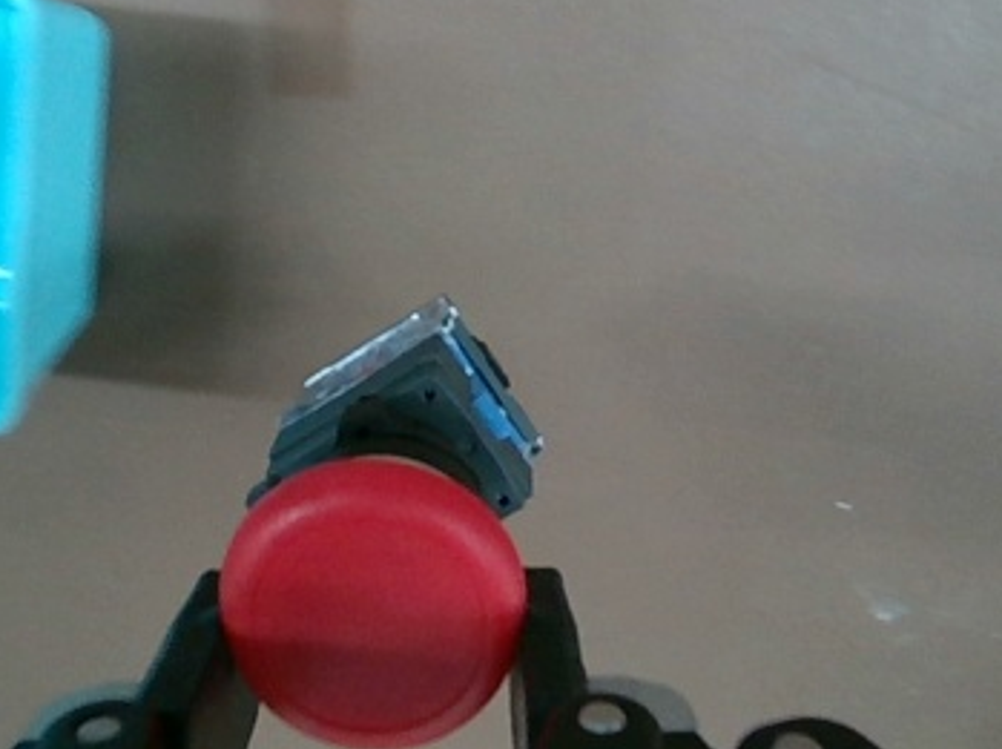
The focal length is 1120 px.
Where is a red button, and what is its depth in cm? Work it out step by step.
Location: (374, 581)
Opposite edges: (222, 604), (523, 604)
Size in pixels = 523 - 222 = 301 px
Real size ≈ 3.7 cm
Distance = focal length · real size / size in pixels = 1120 · 3.7 / 301 = 13.8 cm
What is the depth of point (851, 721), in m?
0.346
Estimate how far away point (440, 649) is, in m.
0.136
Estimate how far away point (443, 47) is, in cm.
31.4
